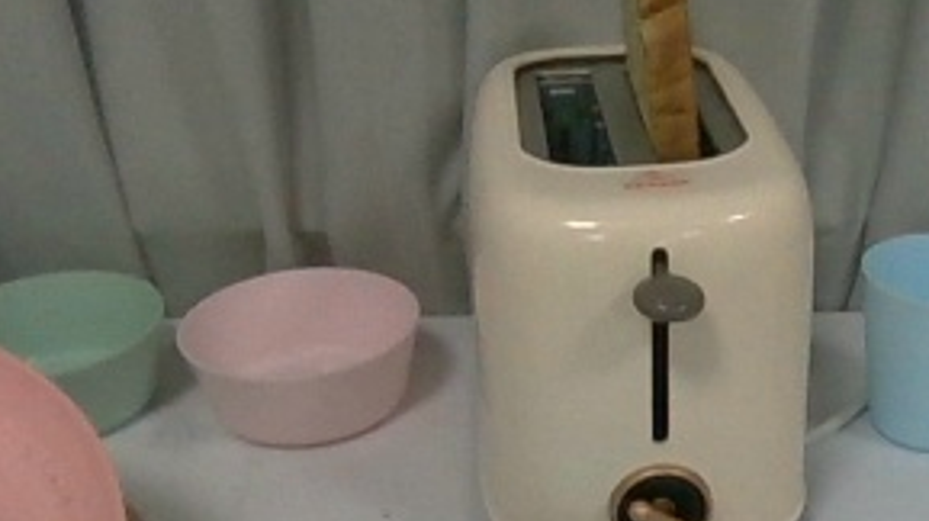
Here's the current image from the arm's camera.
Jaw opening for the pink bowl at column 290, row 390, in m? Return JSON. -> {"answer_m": 0.112}
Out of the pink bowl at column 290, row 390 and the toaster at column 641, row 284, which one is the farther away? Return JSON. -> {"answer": "pink bowl"}
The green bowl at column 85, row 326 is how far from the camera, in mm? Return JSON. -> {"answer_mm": 685}
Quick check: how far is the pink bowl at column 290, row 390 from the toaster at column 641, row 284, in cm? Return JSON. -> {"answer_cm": 21.8}
